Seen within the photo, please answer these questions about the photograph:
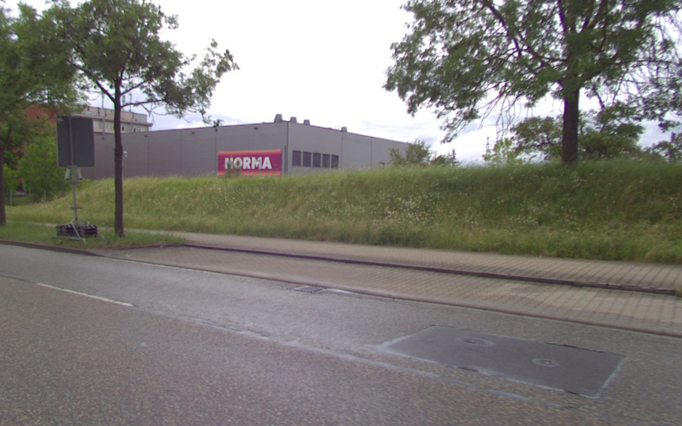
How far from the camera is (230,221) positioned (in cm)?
2139

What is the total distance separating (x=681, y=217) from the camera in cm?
1411

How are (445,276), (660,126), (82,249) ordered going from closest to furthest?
1. (445,276)
2. (660,126)
3. (82,249)

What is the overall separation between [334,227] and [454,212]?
12.4ft

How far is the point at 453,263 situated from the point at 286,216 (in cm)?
996

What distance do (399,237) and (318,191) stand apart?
26.5 ft

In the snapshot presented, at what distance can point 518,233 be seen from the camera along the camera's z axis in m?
13.4

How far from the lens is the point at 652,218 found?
46.2ft

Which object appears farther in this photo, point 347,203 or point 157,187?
point 157,187

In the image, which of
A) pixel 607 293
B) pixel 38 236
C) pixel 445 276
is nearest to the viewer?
pixel 607 293

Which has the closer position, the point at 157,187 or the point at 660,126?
the point at 660,126

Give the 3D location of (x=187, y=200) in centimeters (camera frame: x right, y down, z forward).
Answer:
(-763, -57, 2522)

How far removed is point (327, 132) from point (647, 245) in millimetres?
68209

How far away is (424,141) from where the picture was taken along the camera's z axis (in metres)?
53.8

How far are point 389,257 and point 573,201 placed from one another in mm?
6250

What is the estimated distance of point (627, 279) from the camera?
32.0ft

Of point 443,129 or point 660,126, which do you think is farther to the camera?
point 443,129

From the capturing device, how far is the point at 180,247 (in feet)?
49.8

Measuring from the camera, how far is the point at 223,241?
54.6 feet

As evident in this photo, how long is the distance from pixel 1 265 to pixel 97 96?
268 inches

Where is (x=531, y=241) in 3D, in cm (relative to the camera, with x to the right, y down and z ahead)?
(442, 65, 1299)

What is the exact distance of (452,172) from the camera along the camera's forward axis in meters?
19.8

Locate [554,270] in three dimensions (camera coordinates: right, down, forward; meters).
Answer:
(3.98, 1.04, 10.56)
